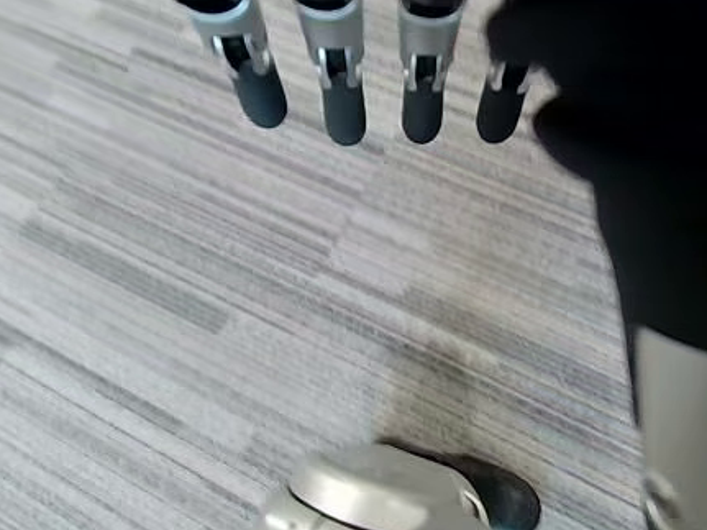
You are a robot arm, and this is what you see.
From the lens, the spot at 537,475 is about 19 in away.
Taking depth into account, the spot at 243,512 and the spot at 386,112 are 19 in apart.
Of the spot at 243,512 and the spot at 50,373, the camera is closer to the spot at 243,512.
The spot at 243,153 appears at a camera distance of 26 in.
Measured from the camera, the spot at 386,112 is 25 in away.
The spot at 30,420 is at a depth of 24 in.
